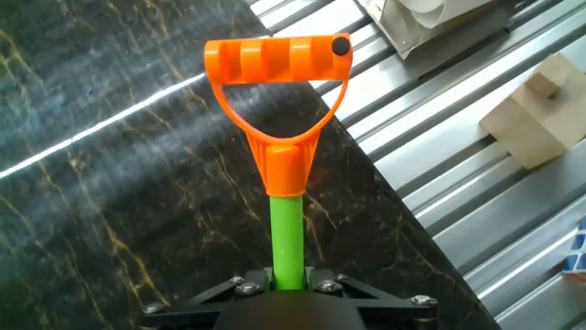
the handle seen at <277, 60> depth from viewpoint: 143 millimeters
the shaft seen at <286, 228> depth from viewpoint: 150 millimeters
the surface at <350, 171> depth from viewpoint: 366 millimeters
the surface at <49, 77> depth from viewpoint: 395 millimeters
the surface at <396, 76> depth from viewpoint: 392 millimeters
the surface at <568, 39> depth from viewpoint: 401 millimeters
